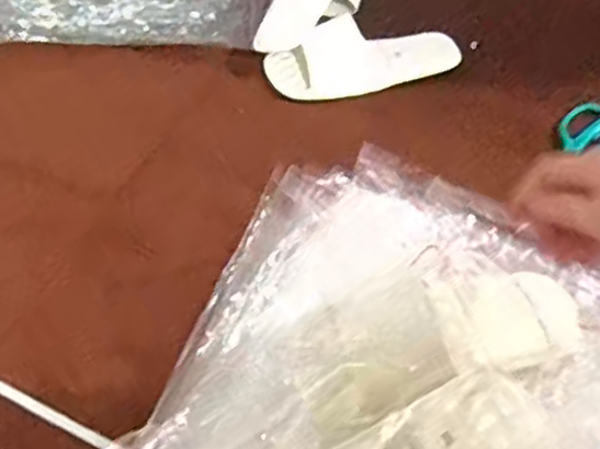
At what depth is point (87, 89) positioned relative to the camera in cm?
92.9

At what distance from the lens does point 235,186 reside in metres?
0.805

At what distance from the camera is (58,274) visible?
0.723 metres

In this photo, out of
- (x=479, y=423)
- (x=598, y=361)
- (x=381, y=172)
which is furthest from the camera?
(x=381, y=172)

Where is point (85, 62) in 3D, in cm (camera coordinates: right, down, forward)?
(-27.8, -20.9, 94.2)

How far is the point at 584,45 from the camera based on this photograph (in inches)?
39.25

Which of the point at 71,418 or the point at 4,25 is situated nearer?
the point at 71,418

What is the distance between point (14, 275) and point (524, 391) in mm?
474

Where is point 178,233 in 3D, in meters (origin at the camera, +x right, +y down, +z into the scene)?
(-0.125, 0.010, 0.763)

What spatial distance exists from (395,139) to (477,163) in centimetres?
9.7

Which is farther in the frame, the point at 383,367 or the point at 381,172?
the point at 381,172

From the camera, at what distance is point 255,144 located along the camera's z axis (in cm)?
84.0

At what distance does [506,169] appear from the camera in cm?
85.0

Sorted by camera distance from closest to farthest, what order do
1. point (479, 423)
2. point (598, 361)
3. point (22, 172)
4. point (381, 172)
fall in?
point (479, 423)
point (598, 361)
point (381, 172)
point (22, 172)

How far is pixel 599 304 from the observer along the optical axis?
663 millimetres

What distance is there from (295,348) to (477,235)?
0.713 feet

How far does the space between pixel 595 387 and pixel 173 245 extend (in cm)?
40.0

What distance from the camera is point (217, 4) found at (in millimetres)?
944

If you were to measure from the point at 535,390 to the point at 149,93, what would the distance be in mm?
576

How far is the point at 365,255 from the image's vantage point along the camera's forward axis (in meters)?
0.650

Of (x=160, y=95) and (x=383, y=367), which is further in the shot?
(x=160, y=95)

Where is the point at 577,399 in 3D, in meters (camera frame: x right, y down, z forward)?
(0.200, 0.126, 0.566)

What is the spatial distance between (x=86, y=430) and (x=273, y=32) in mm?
525
